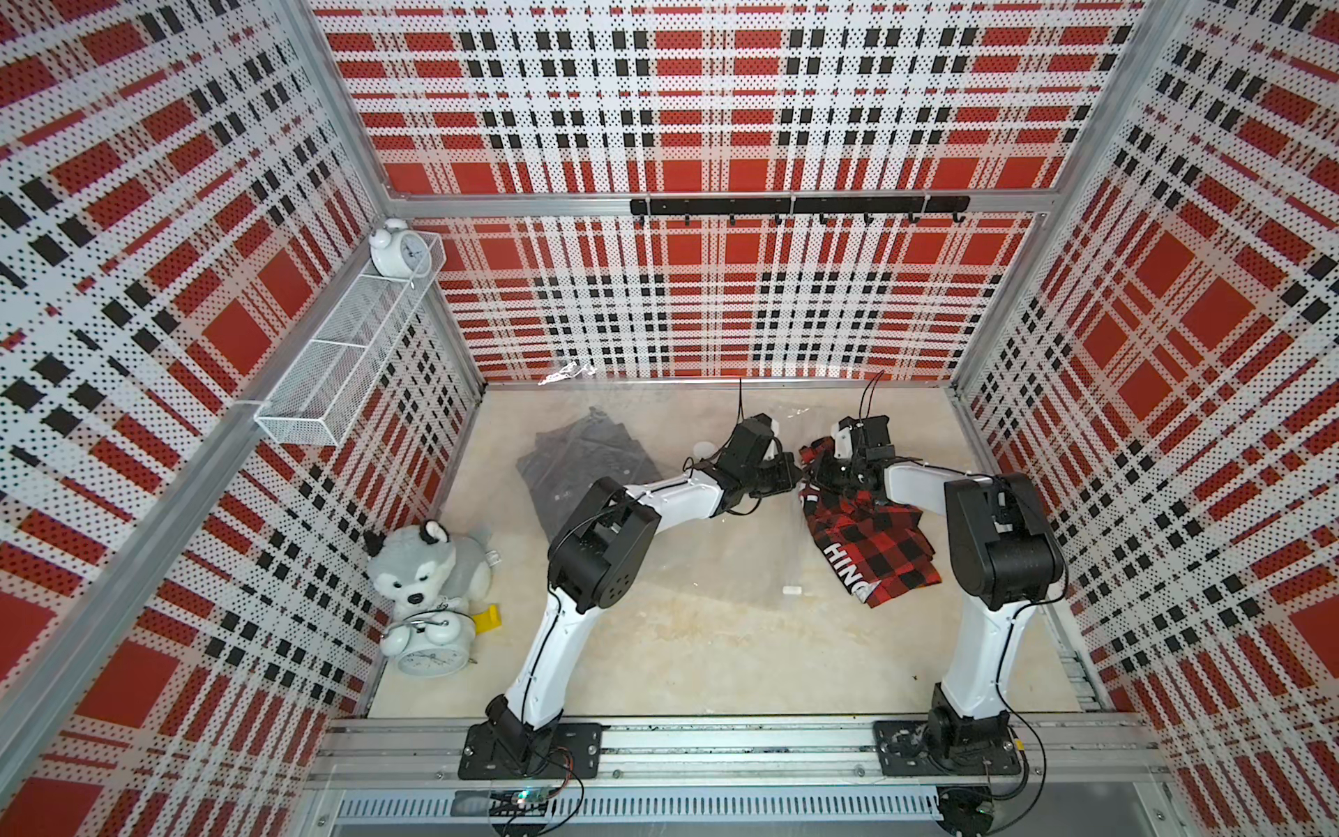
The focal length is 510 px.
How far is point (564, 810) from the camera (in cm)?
70.7
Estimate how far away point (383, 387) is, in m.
0.93
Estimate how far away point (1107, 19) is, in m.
0.73
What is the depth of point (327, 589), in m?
0.78
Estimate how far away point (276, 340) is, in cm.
68.8
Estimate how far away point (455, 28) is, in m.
0.73
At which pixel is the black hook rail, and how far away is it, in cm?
(867, 206), 89.3 cm
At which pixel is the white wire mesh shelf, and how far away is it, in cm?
(316, 401), 69.4 cm
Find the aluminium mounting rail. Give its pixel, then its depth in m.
(1101, 749), 0.760 m
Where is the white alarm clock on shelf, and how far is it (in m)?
(396, 251), 0.810 m
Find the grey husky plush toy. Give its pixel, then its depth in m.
(422, 567), 0.739 m
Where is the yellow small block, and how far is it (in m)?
(489, 620), 0.850 m
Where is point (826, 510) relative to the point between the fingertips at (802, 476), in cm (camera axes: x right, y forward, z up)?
4.7, 0.2, -6.7
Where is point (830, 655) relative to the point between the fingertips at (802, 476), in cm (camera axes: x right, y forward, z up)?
2.0, -13.7, -28.5
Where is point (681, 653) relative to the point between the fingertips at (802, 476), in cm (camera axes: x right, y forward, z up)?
-22.8, -13.5, -28.2
